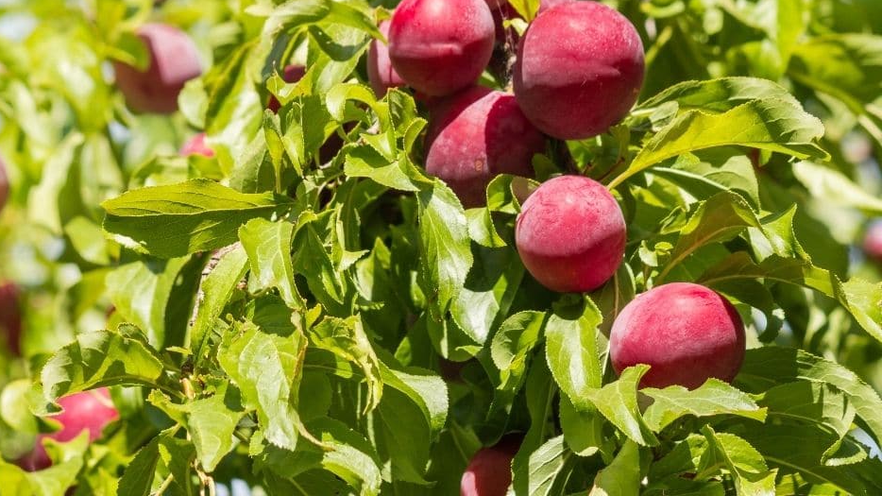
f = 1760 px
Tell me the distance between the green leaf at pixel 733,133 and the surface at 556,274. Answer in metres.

~0.079 metres

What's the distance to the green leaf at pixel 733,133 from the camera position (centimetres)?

~61.4 centimetres

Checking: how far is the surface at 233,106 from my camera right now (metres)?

~0.744 metres

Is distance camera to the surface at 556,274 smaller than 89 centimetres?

yes

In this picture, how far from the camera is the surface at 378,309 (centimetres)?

~66.4 centimetres

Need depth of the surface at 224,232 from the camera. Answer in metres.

~0.634 metres

